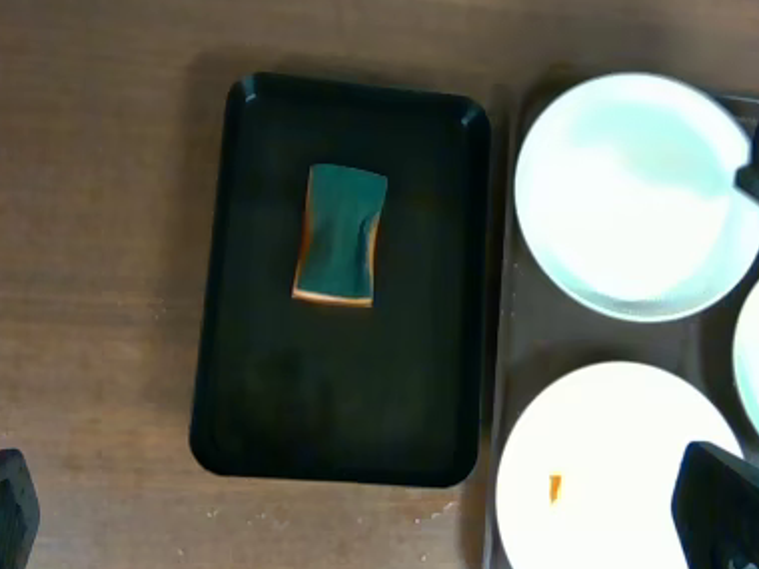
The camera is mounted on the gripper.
Guess the length of the sponge at (346, 190). In inches, please. A rough figure will do. Number only.
Answer:
4
Any idea how wide the black tray at (338, 394) is? In inches, please. A rough figure will do. Number only.
Answer:
8
camera to the black tray at (338, 394) distance pls
In inches, please. A rough figure will do. Number only.
Answer:
18
How far are the black tray at (338, 394) and the sponge at (346, 190) from each other? In inches, please. A rough figure will do. Number only.
Answer:
6
From this photo, how wide is the sponge at (346, 190)? In inches, please. A rough figure will do. Number only.
Answer:
2
